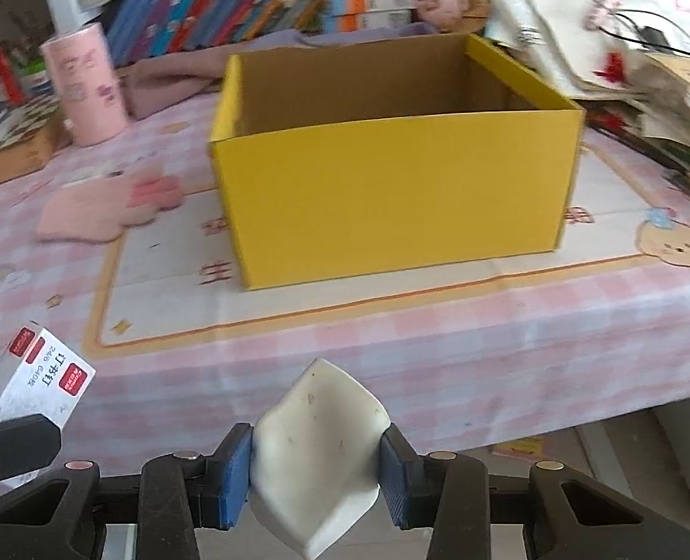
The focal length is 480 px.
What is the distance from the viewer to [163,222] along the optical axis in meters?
0.425

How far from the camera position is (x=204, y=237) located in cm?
40.0

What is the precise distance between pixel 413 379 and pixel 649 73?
1.659ft

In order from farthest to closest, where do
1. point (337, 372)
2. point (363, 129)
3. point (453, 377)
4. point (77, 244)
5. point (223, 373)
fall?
point (77, 244), point (453, 377), point (223, 373), point (363, 129), point (337, 372)

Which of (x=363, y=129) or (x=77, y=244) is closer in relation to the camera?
(x=363, y=129)

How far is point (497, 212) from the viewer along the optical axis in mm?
326

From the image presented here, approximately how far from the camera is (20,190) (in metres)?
0.528

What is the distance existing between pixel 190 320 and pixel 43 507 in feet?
0.880

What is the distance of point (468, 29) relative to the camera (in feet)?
2.328

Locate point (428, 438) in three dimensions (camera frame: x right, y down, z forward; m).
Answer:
(0.069, 0.128, 0.381)

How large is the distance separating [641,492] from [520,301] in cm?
88.3

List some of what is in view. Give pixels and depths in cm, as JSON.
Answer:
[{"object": "pink cup", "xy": [85, 83], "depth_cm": 54.2}, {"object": "table", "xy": [459, 339], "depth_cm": 31.2}, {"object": "white eraser", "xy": [318, 457], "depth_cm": 12.5}, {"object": "pink cloth", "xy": [97, 209], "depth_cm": 43.2}, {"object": "open yellow box", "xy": [393, 209], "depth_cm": 31.4}]

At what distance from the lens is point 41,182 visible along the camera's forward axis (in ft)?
1.739

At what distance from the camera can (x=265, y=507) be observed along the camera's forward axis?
0.388 ft

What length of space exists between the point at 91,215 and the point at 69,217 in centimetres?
2.3

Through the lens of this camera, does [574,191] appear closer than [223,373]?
No

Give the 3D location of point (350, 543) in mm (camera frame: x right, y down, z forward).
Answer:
(18, 521, 875)

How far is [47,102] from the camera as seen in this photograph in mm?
664
